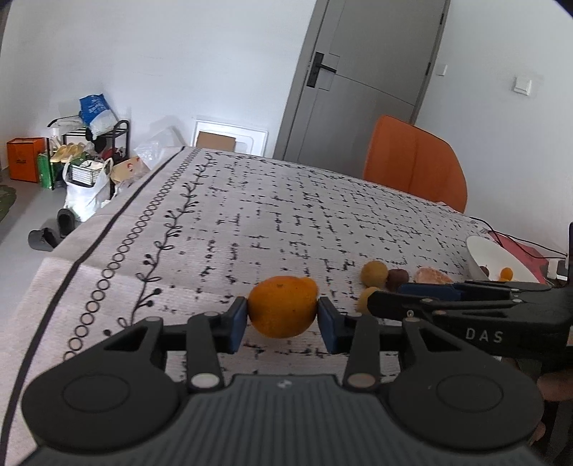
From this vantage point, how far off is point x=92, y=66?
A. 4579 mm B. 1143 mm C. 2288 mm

B

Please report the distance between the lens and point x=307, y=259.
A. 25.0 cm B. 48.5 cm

A

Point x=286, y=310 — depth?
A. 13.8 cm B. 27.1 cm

A

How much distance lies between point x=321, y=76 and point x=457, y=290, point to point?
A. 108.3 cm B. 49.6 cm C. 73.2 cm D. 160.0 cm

D

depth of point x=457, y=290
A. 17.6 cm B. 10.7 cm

A

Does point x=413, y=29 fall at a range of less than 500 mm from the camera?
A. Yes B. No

B

